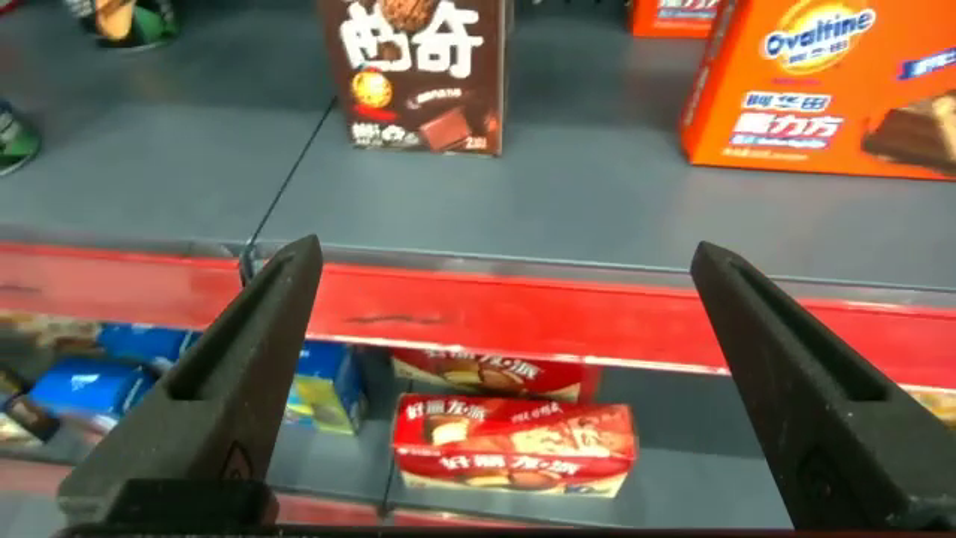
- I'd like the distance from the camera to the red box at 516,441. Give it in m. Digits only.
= 0.47
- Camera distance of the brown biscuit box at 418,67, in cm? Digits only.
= 26
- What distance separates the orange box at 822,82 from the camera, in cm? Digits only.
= 23
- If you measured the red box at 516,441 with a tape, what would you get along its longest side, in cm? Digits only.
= 23
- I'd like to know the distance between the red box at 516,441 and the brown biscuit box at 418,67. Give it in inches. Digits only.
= 14
